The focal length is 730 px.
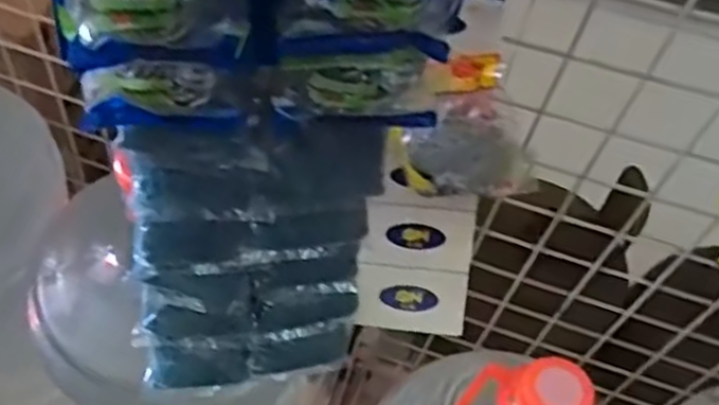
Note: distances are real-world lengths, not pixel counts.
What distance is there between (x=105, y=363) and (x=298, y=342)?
19.4cm

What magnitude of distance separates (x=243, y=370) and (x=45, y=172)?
1.083ft

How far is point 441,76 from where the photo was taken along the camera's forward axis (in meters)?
0.530

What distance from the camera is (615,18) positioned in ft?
1.597

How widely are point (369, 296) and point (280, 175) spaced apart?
21.4 centimetres

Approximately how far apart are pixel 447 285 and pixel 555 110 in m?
0.176

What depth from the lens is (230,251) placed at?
0.512m

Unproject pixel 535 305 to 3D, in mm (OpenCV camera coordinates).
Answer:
(170, 105, 742)

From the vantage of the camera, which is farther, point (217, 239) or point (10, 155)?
point (10, 155)

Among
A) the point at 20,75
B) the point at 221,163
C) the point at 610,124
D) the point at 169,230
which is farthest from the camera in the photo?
the point at 20,75

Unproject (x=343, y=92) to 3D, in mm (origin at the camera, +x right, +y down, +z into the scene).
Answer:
(-11, -57, 401)

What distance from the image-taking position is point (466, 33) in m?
0.490

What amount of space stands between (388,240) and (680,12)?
0.279m

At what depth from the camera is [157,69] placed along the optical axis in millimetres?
368

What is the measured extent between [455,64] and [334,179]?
0.116m

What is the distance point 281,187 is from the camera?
0.474m

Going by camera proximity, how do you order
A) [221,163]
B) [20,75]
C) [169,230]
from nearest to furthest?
[221,163] → [169,230] → [20,75]

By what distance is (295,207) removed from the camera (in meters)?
0.495

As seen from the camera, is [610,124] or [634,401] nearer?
[610,124]

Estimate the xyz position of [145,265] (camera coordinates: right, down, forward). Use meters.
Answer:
(-0.153, 0.045, 0.503)

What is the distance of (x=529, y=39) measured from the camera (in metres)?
0.499

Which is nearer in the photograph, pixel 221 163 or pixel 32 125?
pixel 221 163

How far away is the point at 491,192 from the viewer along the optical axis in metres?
0.566
